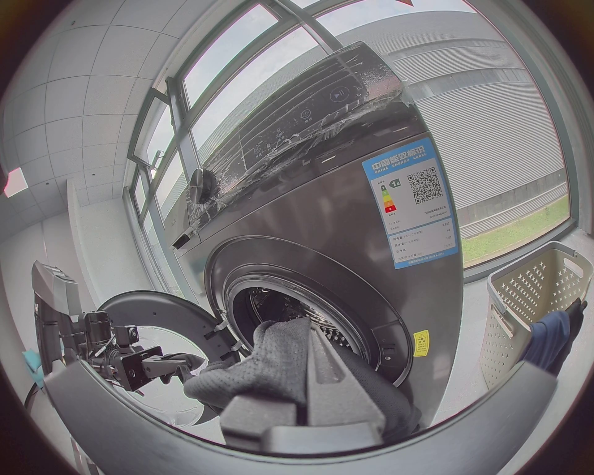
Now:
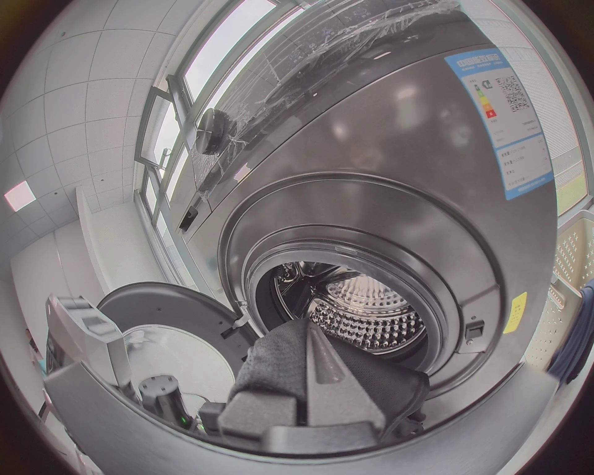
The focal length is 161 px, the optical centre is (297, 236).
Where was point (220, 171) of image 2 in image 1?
[207, 217]
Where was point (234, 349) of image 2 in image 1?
[214, 349]
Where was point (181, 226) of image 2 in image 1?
[174, 245]
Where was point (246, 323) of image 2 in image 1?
[225, 327]
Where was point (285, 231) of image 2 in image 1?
[254, 265]
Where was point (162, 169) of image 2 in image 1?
[154, 169]
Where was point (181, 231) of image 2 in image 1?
[174, 248]
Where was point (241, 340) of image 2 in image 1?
[221, 342]
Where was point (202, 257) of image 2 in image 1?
[191, 272]
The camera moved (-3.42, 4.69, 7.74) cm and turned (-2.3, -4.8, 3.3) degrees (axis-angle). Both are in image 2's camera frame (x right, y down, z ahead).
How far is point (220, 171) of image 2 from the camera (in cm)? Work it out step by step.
In image 1: (207, 217)
Lens distortion: too large to triangulate
Depth by eye ≈ 17.9 cm
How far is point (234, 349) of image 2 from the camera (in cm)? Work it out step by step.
In image 1: (214, 349)
Lens distortion: too large to triangulate
Depth by eye ≈ 28.3 cm
